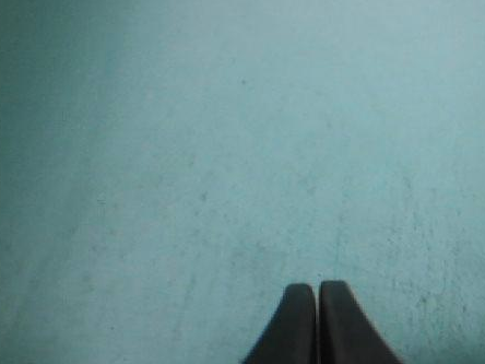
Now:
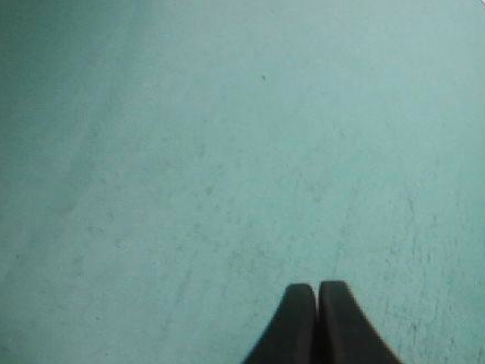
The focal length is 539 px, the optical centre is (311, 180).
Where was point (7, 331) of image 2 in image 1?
[30, 349]
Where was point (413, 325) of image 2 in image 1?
[422, 298]
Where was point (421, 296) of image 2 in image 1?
[427, 270]
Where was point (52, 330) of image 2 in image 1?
[72, 343]
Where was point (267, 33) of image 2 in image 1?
[242, 39]
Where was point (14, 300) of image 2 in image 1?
[33, 320]
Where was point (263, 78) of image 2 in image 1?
[244, 82]
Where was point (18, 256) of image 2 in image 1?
[31, 280]
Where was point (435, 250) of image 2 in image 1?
[437, 224]
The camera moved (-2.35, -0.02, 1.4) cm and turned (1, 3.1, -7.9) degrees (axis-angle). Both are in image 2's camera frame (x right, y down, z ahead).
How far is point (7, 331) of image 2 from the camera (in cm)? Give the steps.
Match in image 1: (30, 349)
Lens distortion: small
With the camera's turn undone = (30, 349) rotated by (-1, -3.1, 7.9) degrees = (-32, 321)
Shift in x = -32 - 7 = -39 px
Pixels from centre = -32 - 311 = -343 px
Depth = (focal length * move right - pixels from centre * move ahead) / shift = (539 * (-2.35) - (-343) * 1.4) / (-39) = (-1266.65 - (-480.2)) / (-39) = -786.45 / (-39) = 20.2 cm
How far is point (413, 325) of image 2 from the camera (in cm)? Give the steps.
Match in image 1: (422, 298)
Lens distortion: small
With the camera's turn undone = (422, 298) rotated by (-1, -3.1, 7.9) degrees = (375, 319)
Shift in x = 375 - 413 = -38 px
Pixels from centre = 375 - 311 = 64 px
Depth = (focal length * move right - pixels from centre * move ahead) / shift = (539 * (-2.35) - 64 * 1.4) / (-38) = (-1266.65 - 89.6) / (-38) = -1356.25 / (-38) = 35.7 cm
